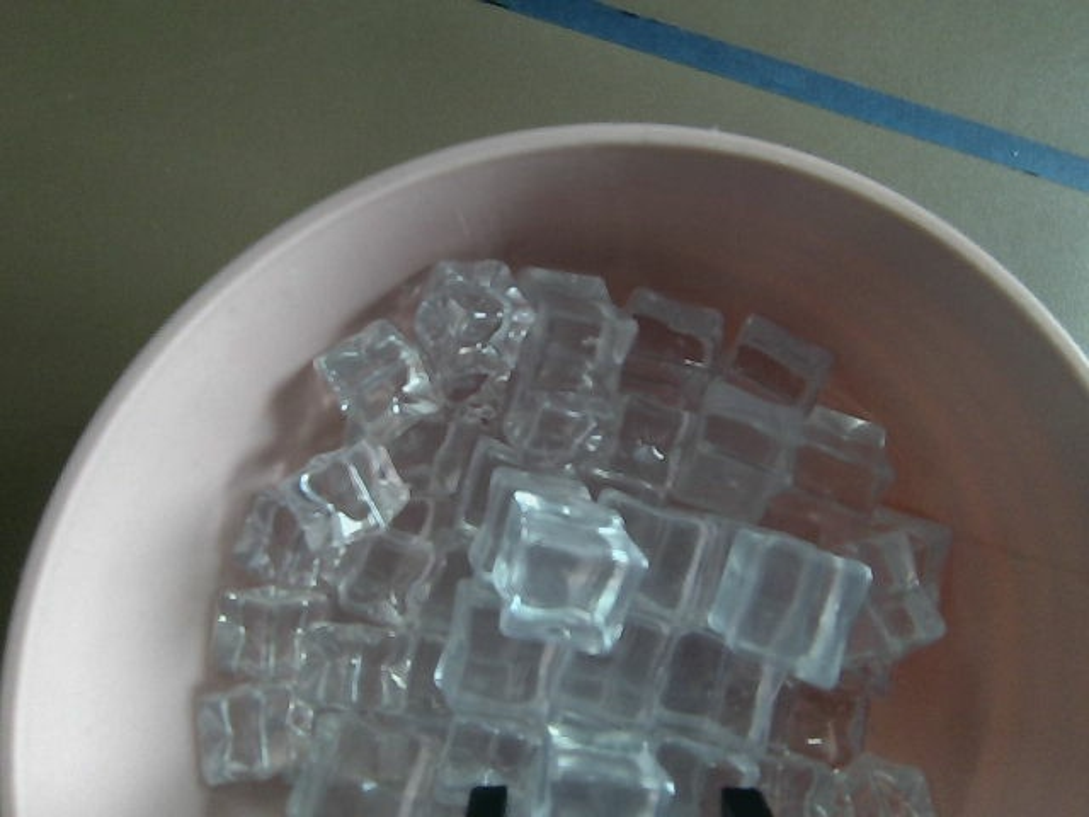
How far is the ice at (788, 599) from where the picture was taken? A rough figure will do.
=> From the lens, the ice at (788, 599) is about 0.15 meters away.
How far is the large pink bowl at (739, 225) from where the picture was taken? A rough figure will do.
=> From the lens, the large pink bowl at (739, 225) is about 0.15 meters away.
will need to grip the ice at (788, 599), how wide is it
A rough figure will do.
=> For the ice at (788, 599), the width is 0.03 meters.
